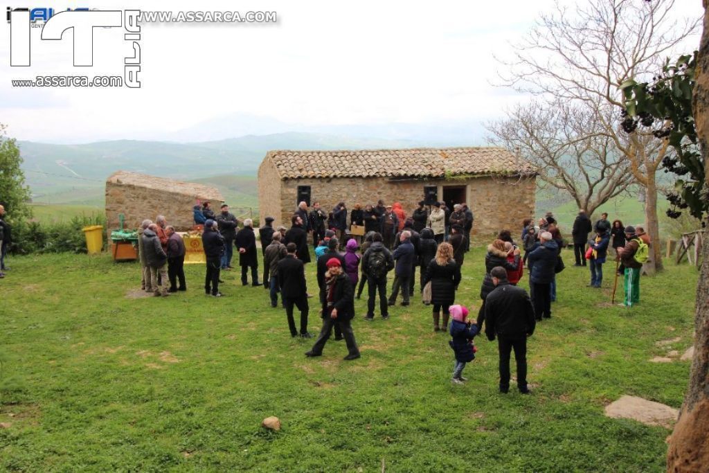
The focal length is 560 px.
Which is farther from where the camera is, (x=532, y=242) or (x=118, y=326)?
(x=532, y=242)

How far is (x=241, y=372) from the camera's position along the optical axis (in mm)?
8891

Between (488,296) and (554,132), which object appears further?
(554,132)

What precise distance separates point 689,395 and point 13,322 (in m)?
12.0

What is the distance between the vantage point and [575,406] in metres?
7.50

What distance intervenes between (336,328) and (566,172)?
16.5 m

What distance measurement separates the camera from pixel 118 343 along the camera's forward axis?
1036 cm

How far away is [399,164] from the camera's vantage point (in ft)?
74.2

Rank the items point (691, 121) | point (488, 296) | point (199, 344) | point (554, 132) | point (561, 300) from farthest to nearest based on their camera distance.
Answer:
point (554, 132) > point (561, 300) > point (199, 344) > point (488, 296) > point (691, 121)

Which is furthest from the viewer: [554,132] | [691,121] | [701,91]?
[554,132]

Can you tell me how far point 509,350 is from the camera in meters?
7.84

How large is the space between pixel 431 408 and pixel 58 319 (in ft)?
28.0

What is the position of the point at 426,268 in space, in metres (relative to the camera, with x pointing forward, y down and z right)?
(11.60, 0.66, 1.49)

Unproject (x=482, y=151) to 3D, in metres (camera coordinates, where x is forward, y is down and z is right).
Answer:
(24.25, -3.66, 5.50)

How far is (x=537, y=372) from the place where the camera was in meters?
8.77

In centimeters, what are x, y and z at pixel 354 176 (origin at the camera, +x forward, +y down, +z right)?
(2169, -229, -1)

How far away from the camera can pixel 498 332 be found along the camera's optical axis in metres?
7.75

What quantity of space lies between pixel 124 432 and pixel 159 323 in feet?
16.2

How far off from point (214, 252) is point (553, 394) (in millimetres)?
8551

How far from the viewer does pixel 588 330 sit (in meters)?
11.0

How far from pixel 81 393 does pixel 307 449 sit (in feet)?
12.1

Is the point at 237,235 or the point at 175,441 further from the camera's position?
the point at 237,235

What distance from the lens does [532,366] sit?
9.06 metres
